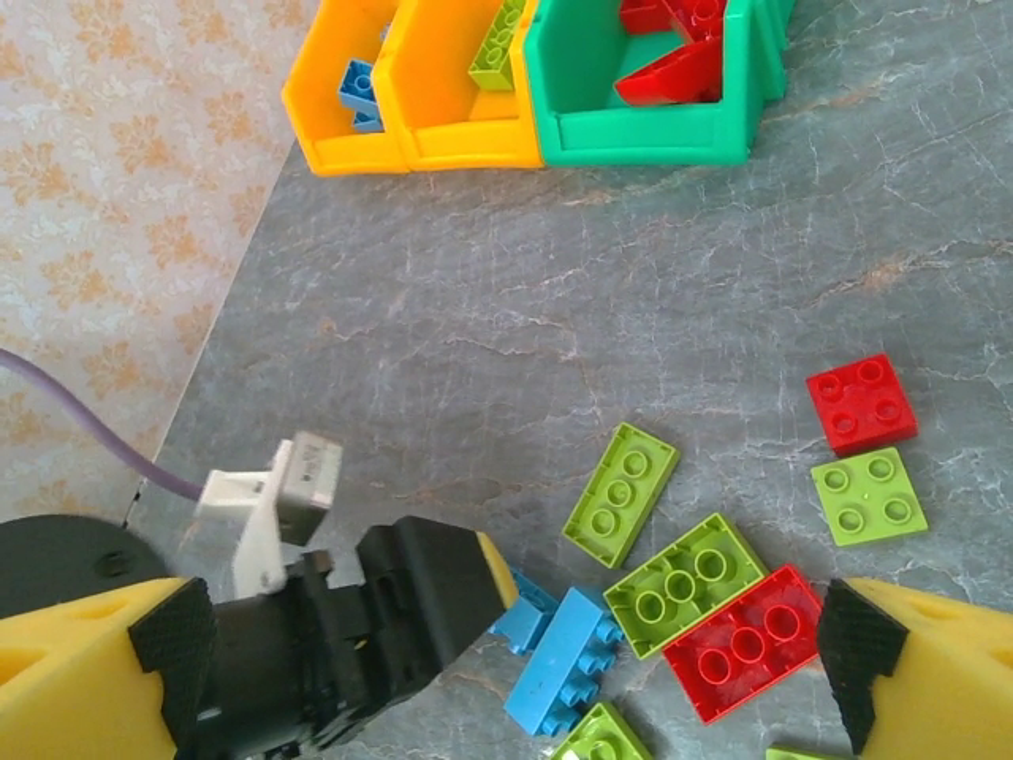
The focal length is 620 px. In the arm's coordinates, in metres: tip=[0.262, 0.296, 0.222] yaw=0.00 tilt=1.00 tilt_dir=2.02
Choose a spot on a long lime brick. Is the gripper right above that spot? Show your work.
Long lime brick: pixel (622, 493)
Spot straight below the gripper: (791, 625)
Offset right in the image ≈ -0.069 m
Offset up in the image ≈ 0.062 m
Image right, in the arm's axes = (cos(yaw), sin(yaw)) = (cos(0.00), sin(0.00)) = (1.000, 0.000)
Image up, in the arm's axes = (-sin(yaw), cos(yaw)) = (0.000, 1.000)
Move = offset right * image right + offset up * image up = -0.069 * (1.000, 0.000) + 0.062 * (0.000, 1.000) = (-0.069, 0.062) m
Target = tip + move = (0.262, 0.296) + (-0.069, 0.062) = (0.193, 0.358) m
Distance to move = sqrt((-0.069)^2 + 0.062^2) = 0.093 m
Lined up (within 0.02 m)? 0.093 >= 0.02, so no
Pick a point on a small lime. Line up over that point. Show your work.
Small lime: pixel (871, 496)
Spot straight below the gripper: (791, 625)
Offset right in the image ≈ 0.037 m
Offset up in the image ≈ 0.045 m
Image right, in the arm's axes = (cos(yaw), sin(yaw)) = (cos(0.00), sin(0.00)) = (1.000, 0.000)
Image up, in the arm's axes = (-sin(yaw), cos(yaw)) = (0.000, 1.000)
Move = offset right * image right + offset up * image up = 0.037 * (1.000, 0.000) + 0.045 * (0.000, 1.000) = (0.037, 0.045) m
Target = tip + move = (0.262, 0.296) + (0.037, 0.045) = (0.299, 0.341) m
Distance to move = sqrt(0.037^2 + 0.045^2) = 0.058 m
Lined up to begin with (within 0.02 m)? 0.058 >= 0.02, so no
